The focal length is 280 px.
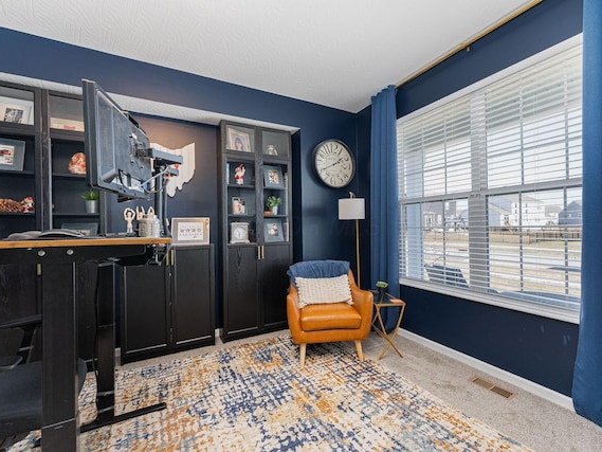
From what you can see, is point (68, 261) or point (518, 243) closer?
point (68, 261)

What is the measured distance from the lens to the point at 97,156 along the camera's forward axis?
1.17 meters

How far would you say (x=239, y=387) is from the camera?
83.3 inches

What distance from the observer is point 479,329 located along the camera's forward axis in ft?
7.52

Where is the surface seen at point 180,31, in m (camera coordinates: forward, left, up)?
(2.22, 0.93, 1.51)

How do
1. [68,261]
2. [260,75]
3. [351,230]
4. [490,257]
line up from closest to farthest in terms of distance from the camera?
[68,261]
[490,257]
[260,75]
[351,230]

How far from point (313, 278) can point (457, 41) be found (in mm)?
2477

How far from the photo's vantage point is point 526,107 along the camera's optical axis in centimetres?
203

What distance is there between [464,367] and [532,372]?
48cm

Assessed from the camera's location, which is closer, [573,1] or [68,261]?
[68,261]

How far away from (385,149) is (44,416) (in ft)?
10.3

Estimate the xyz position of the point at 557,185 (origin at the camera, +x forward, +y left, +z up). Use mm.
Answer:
(1843, -1758, 276)

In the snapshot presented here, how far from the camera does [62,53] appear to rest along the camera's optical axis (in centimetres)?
238

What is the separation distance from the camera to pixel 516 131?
2.08 meters

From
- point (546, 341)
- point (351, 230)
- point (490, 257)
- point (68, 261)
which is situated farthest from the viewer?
point (351, 230)

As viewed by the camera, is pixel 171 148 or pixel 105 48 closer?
pixel 105 48

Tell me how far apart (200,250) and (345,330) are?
1.64 metres

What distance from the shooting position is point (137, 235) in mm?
1621

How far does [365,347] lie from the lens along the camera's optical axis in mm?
2759

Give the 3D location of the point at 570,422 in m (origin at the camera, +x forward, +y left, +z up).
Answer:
(1.61, -1.62, -1.18)

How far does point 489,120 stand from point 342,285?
195 centimetres

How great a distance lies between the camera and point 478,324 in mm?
2304

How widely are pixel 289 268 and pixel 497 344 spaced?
2023 millimetres
